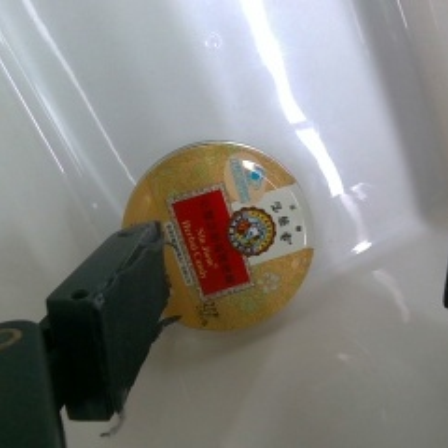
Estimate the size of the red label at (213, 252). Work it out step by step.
True size ≈ 3.7 cm
Edge pixels: (195, 195), (225, 289)
Size in pixels = √((225 - 195)² + (289 - 195)²) = 99 px
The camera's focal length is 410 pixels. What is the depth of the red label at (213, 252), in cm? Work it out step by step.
Distance from the camera = focal length × true size / size in pixels = 410 × 3.7 / 99 = 15.3 cm
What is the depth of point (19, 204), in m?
0.15
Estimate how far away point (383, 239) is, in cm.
17.8
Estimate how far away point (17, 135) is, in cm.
14.9
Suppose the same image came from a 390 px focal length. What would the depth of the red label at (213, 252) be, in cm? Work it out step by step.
Distance from the camera = focal length × true size / size in pixels = 390 × 3.7 / 99 = 14.6 cm
